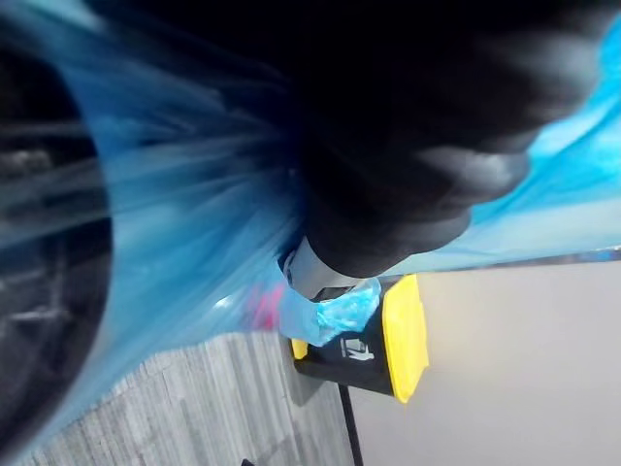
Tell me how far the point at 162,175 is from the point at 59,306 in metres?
0.04

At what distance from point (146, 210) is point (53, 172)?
2.1 cm

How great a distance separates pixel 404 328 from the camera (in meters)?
0.96

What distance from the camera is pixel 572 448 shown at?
3.335 ft

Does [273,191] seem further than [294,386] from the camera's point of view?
No

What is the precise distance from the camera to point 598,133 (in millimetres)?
63

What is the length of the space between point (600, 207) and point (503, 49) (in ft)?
0.23

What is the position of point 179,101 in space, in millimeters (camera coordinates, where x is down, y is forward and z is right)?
(-37, 76, -36)

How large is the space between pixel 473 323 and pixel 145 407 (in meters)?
1.04

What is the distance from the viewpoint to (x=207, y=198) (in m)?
0.09

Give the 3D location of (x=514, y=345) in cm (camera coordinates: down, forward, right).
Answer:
(35.5, 103.0, 69.1)

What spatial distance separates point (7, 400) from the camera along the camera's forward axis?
0.07 m

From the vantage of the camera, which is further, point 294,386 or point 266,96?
point 294,386

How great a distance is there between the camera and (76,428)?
0.53 metres

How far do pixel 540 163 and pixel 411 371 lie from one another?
1061 millimetres

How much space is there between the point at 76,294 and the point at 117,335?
0.99 inches

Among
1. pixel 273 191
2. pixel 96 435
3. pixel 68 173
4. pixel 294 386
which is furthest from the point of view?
pixel 294 386

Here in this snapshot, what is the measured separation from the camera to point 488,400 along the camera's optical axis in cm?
112.2

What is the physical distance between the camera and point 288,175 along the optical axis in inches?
4.03

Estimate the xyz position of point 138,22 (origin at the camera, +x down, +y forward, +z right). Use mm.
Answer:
(-47, 62, -38)

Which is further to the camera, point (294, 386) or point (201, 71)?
point (294, 386)

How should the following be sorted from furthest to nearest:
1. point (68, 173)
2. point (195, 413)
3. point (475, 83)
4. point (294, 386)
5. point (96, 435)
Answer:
point (294, 386), point (195, 413), point (96, 435), point (68, 173), point (475, 83)

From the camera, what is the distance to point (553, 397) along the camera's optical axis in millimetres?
1010
